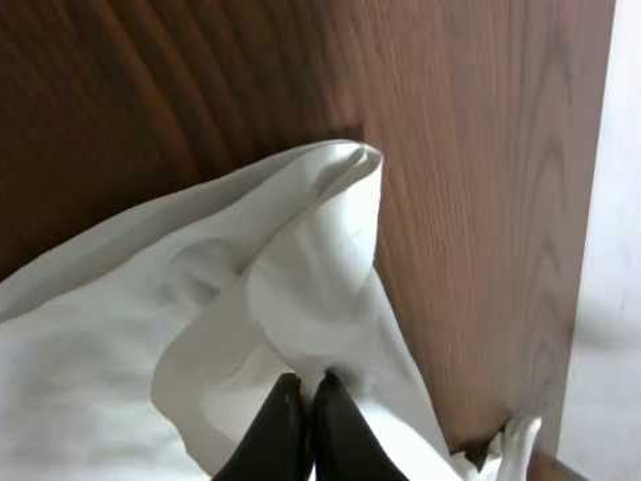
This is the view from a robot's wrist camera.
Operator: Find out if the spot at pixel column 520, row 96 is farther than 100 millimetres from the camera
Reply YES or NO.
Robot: YES.
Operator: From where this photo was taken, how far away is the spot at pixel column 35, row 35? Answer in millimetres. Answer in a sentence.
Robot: The depth of the spot at pixel column 35, row 35 is 102 millimetres.
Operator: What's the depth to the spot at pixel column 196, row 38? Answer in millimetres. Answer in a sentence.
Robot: The distance from the camera to the spot at pixel column 196, row 38 is 128 millimetres.
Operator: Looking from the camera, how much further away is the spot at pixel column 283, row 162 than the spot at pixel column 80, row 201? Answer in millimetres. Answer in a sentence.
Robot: The spot at pixel column 283, row 162 sits deeper in the scene than the spot at pixel column 80, row 201, by 40 millimetres.
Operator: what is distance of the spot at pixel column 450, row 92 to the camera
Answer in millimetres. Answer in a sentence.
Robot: The estimated depth of the spot at pixel column 450, row 92 from the camera is 225 millimetres.
